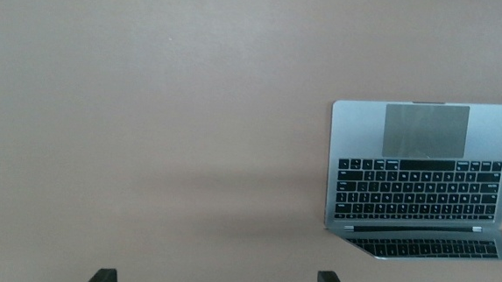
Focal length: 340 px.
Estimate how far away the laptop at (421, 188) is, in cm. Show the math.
True size ≈ 25.0 cm
Edge pixels: (421, 257), (423, 102)
Size in the image = sqrt((423 - 421)^2 + (257 - 102)^2) = 155 px
Distance = focal length * true size / size in the image = 340 * 25.0 / 155 = 54.8 cm
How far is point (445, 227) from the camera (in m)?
0.562
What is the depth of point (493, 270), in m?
0.584
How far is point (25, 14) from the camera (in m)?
0.492
